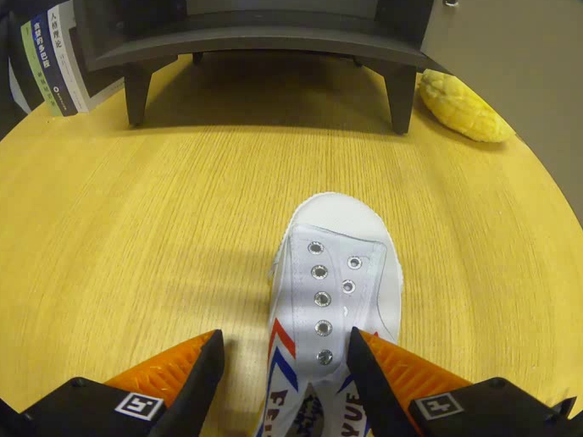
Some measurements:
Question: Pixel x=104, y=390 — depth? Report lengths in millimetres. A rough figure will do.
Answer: 63 millimetres.

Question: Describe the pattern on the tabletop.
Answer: Fine, light wood grain

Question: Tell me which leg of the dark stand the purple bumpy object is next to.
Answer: The bumpy object is yellow, not purple, and it is next to the right leg of the stand.

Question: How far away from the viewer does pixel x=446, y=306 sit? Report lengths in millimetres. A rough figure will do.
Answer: 185 millimetres.

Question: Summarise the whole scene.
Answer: A white shoe with metal eyelets and red and blue stripes sits between the orange and black fingers of a gripper on a light wooden surface. Behind it is a dark stand on legs, with several books standing at the upper left and a bumpy yellow object at the upper right.

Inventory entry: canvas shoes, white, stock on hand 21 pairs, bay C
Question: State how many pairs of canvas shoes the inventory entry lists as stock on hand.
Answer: The entry lists 21 pairs on hand.

